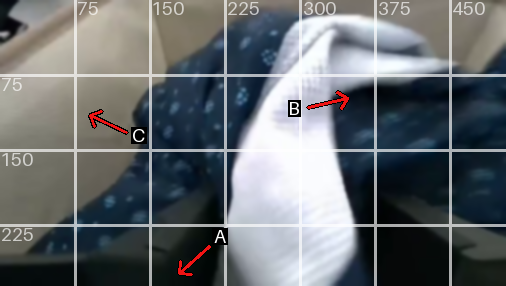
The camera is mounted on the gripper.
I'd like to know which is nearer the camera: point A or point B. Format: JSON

{"answer": "point A"}

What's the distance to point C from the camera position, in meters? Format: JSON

{"answer_m": 0.223}

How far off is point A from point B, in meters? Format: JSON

{"answer_m": 0.072}

